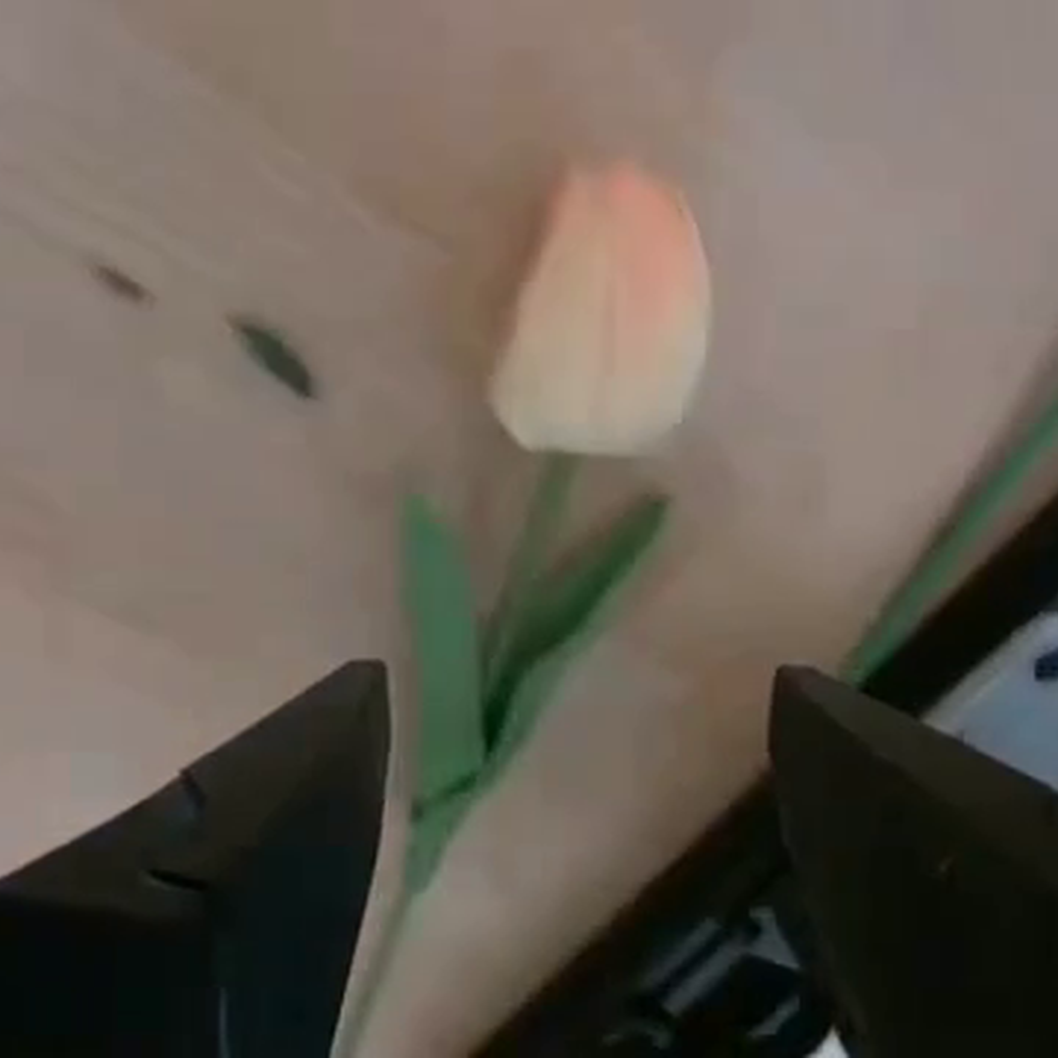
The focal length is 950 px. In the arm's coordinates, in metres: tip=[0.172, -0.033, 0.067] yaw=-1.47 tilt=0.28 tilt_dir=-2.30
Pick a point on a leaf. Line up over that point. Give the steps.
Leaf: at (439, 592)
Going straight down, the gripper lands at: (468, 402)
Offset right in the image ≈ -0.006 m
Offset up in the image ≈ -0.044 m
Image right, in the arm's axes = (cos(yaw), sin(yaw)) = (cos(-1.47), sin(-1.47)) = (0.101, -0.995)
Image up, in the arm's axes = (-sin(yaw), cos(yaw)) = (0.995, 0.101)
Move = offset right × image right + offset up × image up = -0.006 × (0.101, -0.995) + (-0.044) × (0.995, 0.101) = (-0.044, 0.002) m
Goal = tip + move = (0.172, -0.033) + (-0.044, 0.002) = (0.128, -0.031) m
Distance to move = √((-0.044)² + 0.002²) = 0.044 m
Lined up before the move (within 0.02 m)? 0.044 ≥ 0.02, so no
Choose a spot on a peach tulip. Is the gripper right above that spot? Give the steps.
Peach tulip: at (621, 368)
Going straight down, the gripper lands at: (468, 402)
Offset right in the image ≈ 0.025 m
Offset up in the image ≈ 0.010 m
Image right, in the arm's axes = (cos(yaw), sin(yaw)) = (cos(-1.47), sin(-1.47)) = (0.101, -0.995)
Image up, in the arm's axes = (-sin(yaw), cos(yaw)) = (0.995, 0.101)
Move = offset right × image right + offset up × image up = 0.025 × (0.101, -0.995) + 0.010 × (0.995, 0.101) = (0.012, -0.024) m
Goal = tip + move = (0.172, -0.033) + (0.012, -0.024) = (0.184, -0.057) m
Distance to move = √(0.012² + (-0.024)²) = 0.027 m
Lined up (within 0.02 m)? 0.027 ≥ 0.02, so no
